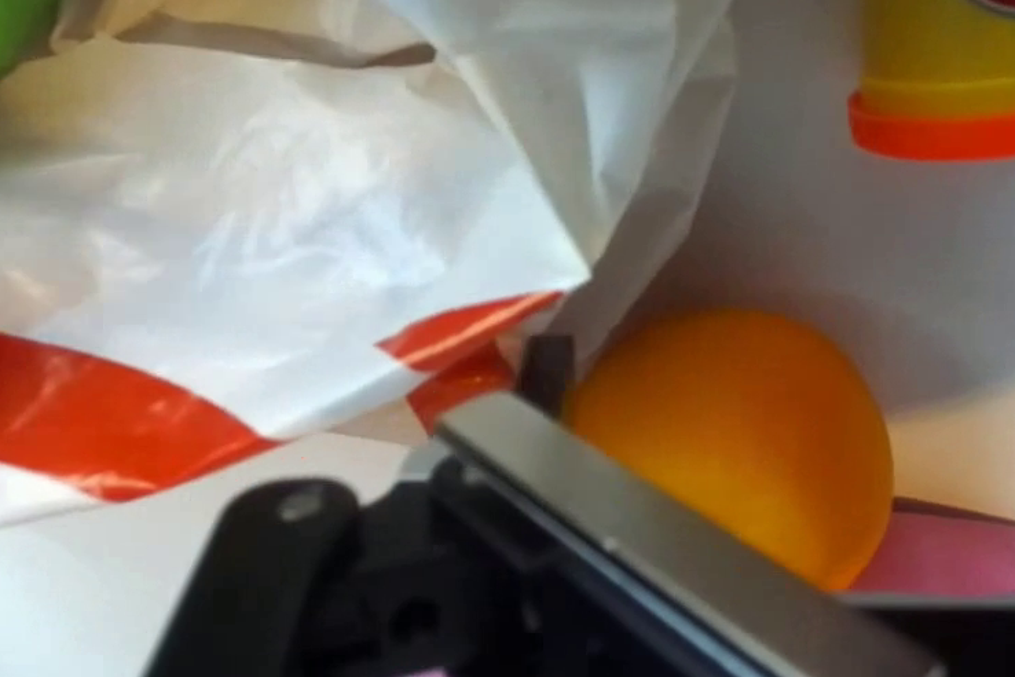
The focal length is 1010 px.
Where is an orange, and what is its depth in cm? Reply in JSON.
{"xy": [724, 402], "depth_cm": 21.0}
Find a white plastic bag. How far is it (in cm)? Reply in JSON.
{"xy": [136, 269], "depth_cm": 17.6}
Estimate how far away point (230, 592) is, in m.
0.088
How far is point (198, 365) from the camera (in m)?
0.168
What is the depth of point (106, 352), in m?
0.173
